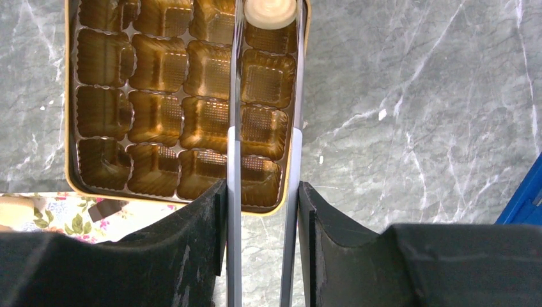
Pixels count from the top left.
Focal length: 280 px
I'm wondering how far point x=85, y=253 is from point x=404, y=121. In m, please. Looks like 0.290 m.
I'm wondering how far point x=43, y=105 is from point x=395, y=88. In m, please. Looks like 0.348 m.
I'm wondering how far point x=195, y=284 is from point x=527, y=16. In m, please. Looks like 0.365 m.
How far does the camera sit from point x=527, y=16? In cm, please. 26.5 cm, roughly.
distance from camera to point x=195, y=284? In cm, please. It's 7.9 cm away.
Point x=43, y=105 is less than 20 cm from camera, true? no
